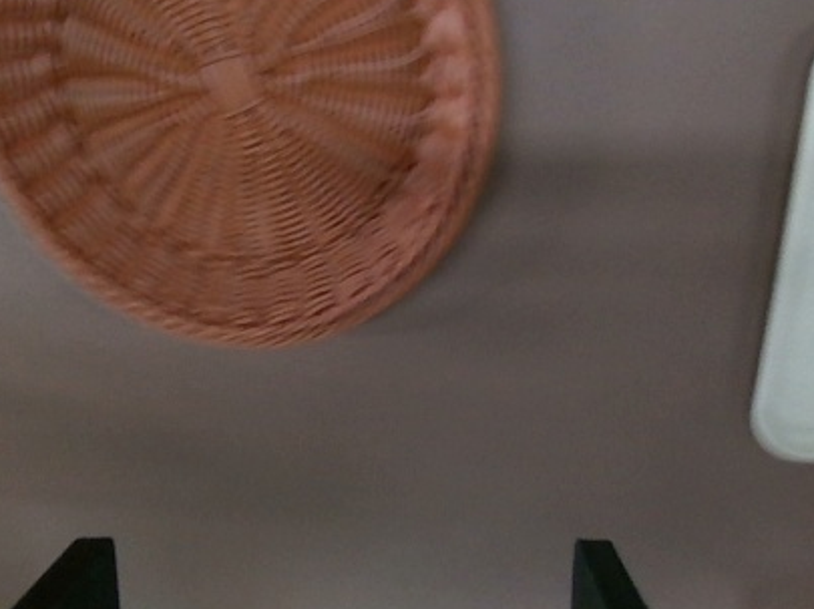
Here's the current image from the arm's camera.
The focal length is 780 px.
### How far ahead of your fingertips is the round reddish-brown basket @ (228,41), counting only the way the gripper faces?
301 millimeters in the pointing direction.

### With depth held fixed, what translation aligns the gripper with the round reddish-brown basket?
Shift it 88 millimeters left and 151 millimeters up.

